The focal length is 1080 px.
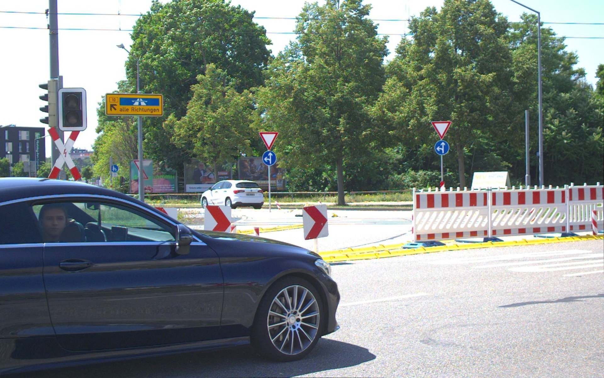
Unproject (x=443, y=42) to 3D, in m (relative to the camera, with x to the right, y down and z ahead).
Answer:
(7.49, -7.37, 56.41)

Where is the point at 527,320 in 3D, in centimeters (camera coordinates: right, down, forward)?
(219, 130, 1040)

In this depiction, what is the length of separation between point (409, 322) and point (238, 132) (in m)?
57.7

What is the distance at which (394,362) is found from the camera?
8283mm

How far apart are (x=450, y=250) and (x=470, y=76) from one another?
118 ft

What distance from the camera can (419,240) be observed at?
2156cm

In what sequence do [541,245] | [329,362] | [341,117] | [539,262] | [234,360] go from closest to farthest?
[234,360] < [329,362] < [539,262] < [541,245] < [341,117]

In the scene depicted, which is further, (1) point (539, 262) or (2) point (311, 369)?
(1) point (539, 262)

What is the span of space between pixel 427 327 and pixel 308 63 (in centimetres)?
5334

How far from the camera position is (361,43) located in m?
62.2

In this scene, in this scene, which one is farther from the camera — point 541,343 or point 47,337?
point 541,343

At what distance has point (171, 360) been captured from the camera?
7.41 metres

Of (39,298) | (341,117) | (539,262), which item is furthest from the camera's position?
(341,117)

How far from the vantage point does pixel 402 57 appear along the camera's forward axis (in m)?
57.6

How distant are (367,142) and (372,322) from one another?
49407 mm

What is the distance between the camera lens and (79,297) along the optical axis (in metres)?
6.90

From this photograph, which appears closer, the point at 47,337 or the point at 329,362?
the point at 47,337

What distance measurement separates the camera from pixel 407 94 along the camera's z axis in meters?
56.1

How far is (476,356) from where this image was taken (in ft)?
28.0

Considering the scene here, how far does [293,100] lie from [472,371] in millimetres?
51099

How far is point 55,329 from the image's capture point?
6833mm

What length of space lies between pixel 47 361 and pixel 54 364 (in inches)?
2.0

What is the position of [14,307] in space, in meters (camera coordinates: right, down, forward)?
(-1.76, 0.74, 6.62)
